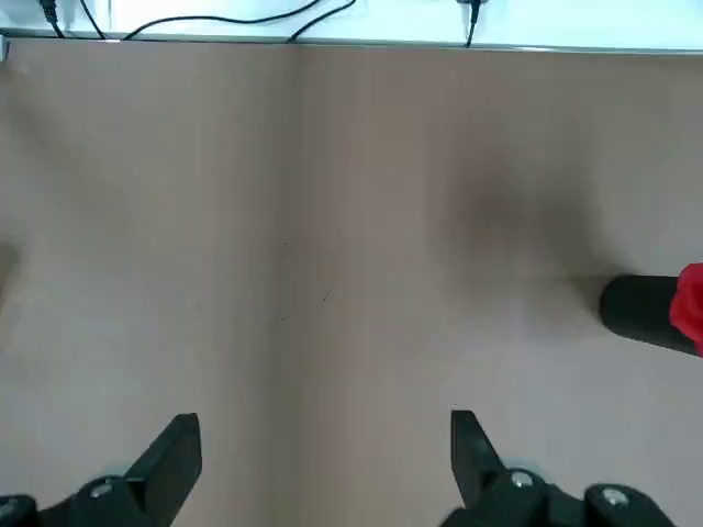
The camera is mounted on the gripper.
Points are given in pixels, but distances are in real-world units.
From pixel 578,443 to pixel 121,408 it is 0.690 m.
From where the picture was taken, pixel 591,461 is about 0.638 m away.
Pixel 121,408 is at a depth of 0.631 m.
The Euclidean distance from pixel 415,134 to pixel 607,260 measures 0.348 m.
Seen from the camera, pixel 415,134 lies at a depth of 0.639 m.
